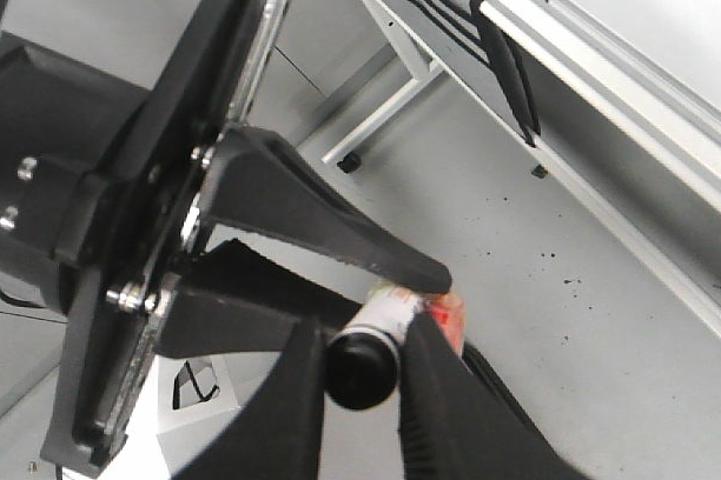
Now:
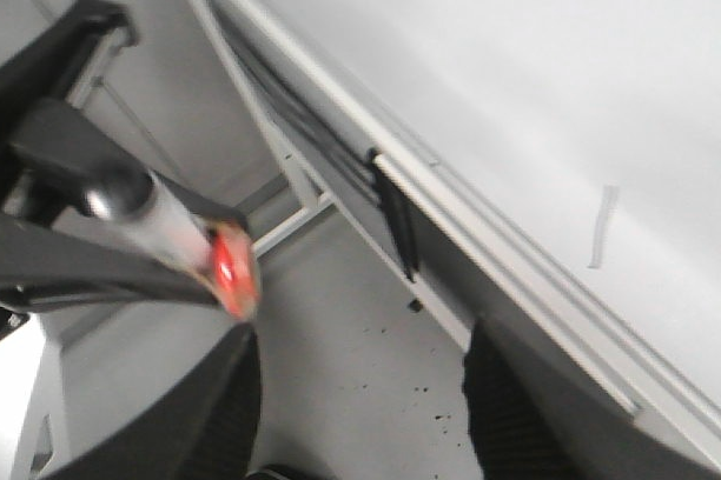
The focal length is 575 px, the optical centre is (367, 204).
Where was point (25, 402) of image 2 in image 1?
hidden
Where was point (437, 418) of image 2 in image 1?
[566, 282]
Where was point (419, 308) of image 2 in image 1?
[544, 174]
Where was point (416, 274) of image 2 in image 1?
[536, 137]
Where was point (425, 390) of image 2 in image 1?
[553, 255]
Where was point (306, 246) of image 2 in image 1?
[420, 118]
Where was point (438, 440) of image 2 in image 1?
[568, 304]
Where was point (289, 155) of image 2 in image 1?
[392, 22]
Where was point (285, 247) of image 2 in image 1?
[399, 122]
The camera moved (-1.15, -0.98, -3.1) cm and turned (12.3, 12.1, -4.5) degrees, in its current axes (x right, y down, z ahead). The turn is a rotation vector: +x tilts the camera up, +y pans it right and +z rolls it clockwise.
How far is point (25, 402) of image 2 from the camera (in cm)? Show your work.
Match in image 1: hidden, so can't triangulate
Estimated depth ≈ 47.5 cm
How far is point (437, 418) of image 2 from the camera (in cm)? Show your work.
Match in image 1: (566, 282)
Lens distortion: small
Without the rotation = (566, 282) rotated by (-12.3, -12.1, 4.5) degrees = (433, 418)
Disparity in x = 433 - 437 = -4 px, too small to triangulate
Estimated depth ≈ 112.3 cm
